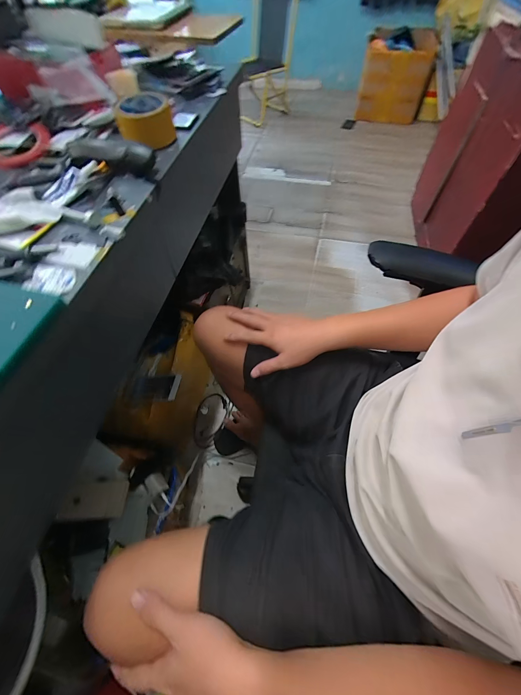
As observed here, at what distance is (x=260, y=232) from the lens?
4.931ft

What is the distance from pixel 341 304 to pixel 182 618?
1155mm

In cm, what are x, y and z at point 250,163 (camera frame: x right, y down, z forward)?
(-7.0, -129.3, 191.7)

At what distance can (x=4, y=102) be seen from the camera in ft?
1.879

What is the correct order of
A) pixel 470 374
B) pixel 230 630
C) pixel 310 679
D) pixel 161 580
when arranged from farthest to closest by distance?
pixel 161 580 → pixel 230 630 → pixel 310 679 → pixel 470 374

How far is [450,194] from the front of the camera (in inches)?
43.87

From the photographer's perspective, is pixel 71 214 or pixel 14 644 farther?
pixel 14 644

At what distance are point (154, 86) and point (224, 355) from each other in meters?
0.619

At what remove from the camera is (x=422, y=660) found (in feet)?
0.884

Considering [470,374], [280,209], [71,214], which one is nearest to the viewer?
[470,374]

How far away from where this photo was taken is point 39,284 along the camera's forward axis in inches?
12.65

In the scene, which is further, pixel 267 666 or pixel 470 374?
pixel 267 666

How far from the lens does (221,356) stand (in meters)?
0.530

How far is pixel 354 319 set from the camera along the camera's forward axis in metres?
0.442

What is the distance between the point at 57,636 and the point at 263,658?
0.560m

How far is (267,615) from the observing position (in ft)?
1.028

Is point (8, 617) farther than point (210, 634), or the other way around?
point (8, 617)

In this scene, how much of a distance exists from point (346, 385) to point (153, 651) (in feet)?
1.343

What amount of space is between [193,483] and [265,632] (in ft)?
2.014

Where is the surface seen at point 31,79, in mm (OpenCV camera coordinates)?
(-424, -498, 506)

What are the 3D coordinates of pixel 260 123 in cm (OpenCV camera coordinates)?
(-0.2, -185.7, 225.6)

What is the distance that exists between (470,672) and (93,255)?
59.8 cm

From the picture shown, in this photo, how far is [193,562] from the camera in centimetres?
34.2
